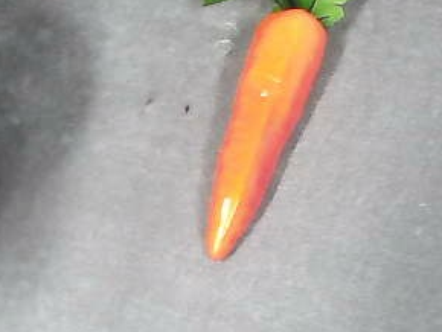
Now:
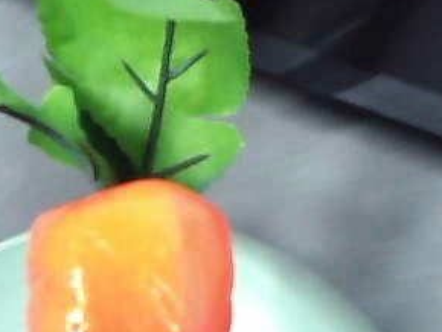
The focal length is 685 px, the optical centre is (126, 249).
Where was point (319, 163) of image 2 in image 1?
out of view
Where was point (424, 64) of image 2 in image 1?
out of view
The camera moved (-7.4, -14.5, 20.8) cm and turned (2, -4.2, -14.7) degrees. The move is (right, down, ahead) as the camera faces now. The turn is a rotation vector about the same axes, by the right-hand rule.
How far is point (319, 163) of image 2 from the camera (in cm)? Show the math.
Same point in image 1: out of view, so can't triangulate
Depth ≈ 27.4 cm
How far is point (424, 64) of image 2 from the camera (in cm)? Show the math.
Same point in image 1: out of view, so can't triangulate
Depth ≈ 27.5 cm
